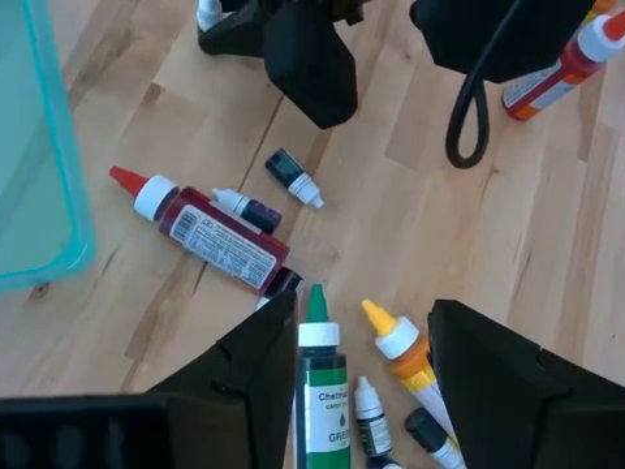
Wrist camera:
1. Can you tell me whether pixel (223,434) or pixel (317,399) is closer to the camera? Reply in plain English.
Pixel (223,434) and pixel (317,399) differ in depth, and the closer of them is pixel (223,434).
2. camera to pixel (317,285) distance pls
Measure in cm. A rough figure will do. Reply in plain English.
Looking through the camera, pixel (317,285) is about 27cm away.
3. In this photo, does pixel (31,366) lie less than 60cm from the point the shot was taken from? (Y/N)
Y
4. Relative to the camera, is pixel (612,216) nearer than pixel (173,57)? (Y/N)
N
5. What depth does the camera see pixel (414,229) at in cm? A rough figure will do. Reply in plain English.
The image puts pixel (414,229) at a depth of 32cm.
